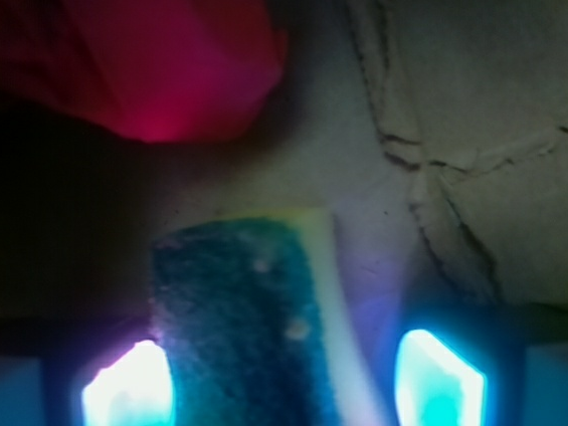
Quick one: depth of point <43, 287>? Roughly 6.8 centimeters.
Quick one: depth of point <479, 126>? Roughly 6.2 centimeters.
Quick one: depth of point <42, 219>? Roughly 6.9 centimeters.
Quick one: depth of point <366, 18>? Roughly 6.5 centimeters.
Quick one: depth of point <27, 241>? Roughly 6.8 centimeters.
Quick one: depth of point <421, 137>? Roughly 6.4 centimeters.
